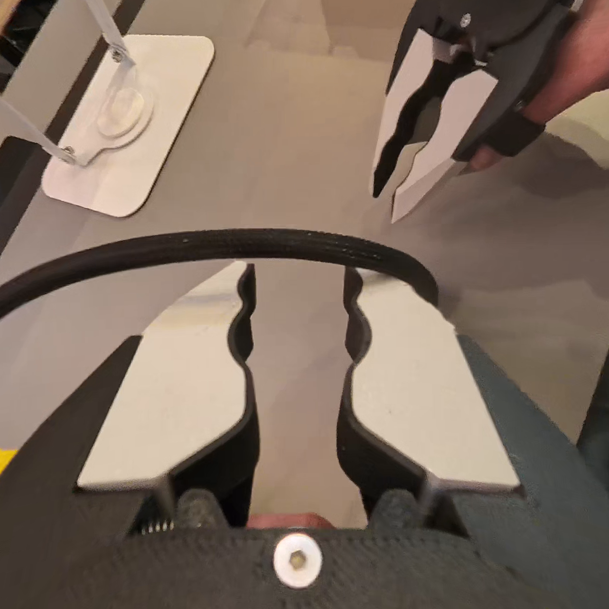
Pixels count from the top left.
The camera is separated from the point at 415,365 by 8.4 centimeters.
In terms of distance to the camera, between the point at 39,161 and the point at 418,453 the larger belongs to the point at 39,161.
A string stretched from the point at 98,162 to the point at 418,453 would measure 47.5 centimeters.
Between the point at 500,463 and the point at 116,314, the object deeper in the scene is the point at 116,314.
Looking through the camera, the point at 98,162 is about 42.4 centimeters away.
The point at 307,290 and the point at 39,161 sit about 40.3 centimeters from each other.
In camera coordinates, the point at 307,290 has a depth of 30.9 centimeters.
The point at 116,314 and the point at 415,365 sit about 34.8 centimeters from each other.
